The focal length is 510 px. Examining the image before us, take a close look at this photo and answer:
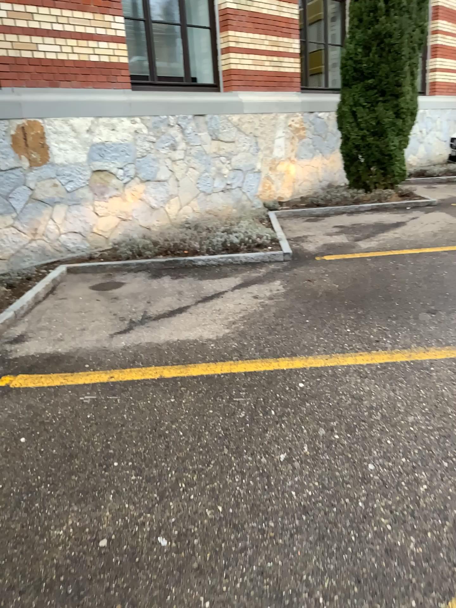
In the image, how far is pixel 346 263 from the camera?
4.80 m

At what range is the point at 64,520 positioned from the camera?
1.88 m

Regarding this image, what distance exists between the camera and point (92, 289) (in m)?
4.55

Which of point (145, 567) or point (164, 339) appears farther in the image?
point (164, 339)

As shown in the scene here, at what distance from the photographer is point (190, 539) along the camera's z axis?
1747mm

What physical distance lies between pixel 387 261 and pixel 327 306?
1315mm

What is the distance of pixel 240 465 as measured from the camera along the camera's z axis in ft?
6.92

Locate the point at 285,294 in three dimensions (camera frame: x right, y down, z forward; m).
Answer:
(0.47, -0.02, 4.11)

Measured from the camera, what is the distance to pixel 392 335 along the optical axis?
3.21 meters

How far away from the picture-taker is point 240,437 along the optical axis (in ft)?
7.55

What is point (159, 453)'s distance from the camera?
87.7 inches

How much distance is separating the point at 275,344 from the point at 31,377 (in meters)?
1.49

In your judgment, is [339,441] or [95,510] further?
[339,441]

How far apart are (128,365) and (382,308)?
1.84m

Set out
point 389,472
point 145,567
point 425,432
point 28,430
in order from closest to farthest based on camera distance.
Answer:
1. point 145,567
2. point 389,472
3. point 425,432
4. point 28,430

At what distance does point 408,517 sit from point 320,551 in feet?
1.14

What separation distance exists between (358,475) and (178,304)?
2365mm

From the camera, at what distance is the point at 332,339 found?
321 centimetres

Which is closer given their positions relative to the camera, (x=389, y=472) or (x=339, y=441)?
(x=389, y=472)

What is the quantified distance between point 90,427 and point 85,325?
1435mm

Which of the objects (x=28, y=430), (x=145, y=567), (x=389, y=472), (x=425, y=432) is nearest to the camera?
(x=145, y=567)

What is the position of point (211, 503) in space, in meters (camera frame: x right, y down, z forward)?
(-0.06, 0.78, 1.90)

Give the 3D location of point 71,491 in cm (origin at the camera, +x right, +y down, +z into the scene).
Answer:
(-63, 78, 203)
